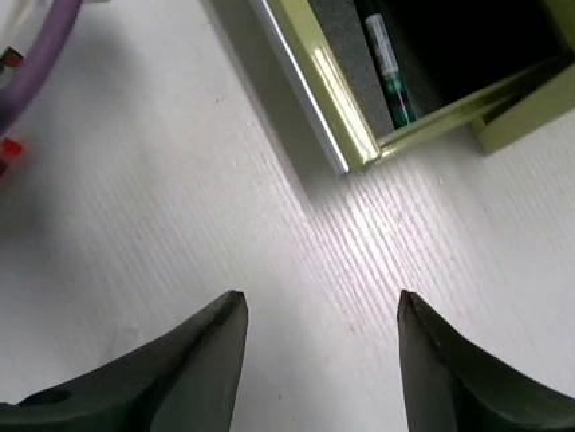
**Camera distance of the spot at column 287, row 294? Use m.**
Somewhere near 0.282m.

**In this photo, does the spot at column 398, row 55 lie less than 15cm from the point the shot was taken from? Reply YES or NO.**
NO

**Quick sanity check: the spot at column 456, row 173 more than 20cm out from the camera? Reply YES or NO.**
YES

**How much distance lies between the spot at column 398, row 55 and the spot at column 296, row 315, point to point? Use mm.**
Just about 146mm.

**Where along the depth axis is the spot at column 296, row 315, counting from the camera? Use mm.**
281mm.

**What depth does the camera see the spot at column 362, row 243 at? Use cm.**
28.5cm or so.

